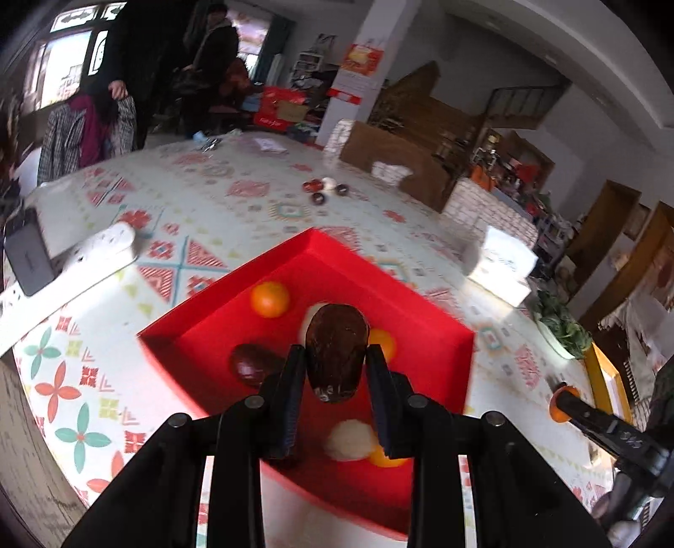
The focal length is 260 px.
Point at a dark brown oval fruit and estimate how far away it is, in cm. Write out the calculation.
Location: (338, 331)
Edges: (327, 402), (341, 304)
Size in the image = sqrt((341 - 327)^2 + (402 - 304)^2) = 99 px
True size ≈ 4.5 cm
Depth = focal length * true size / size in the image = 260 * 4.5 / 99 = 11.8 cm
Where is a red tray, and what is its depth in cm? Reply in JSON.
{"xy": [188, 345], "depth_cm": 17.8}
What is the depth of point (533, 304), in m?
0.458
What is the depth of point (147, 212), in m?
0.276
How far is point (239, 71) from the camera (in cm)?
226.2
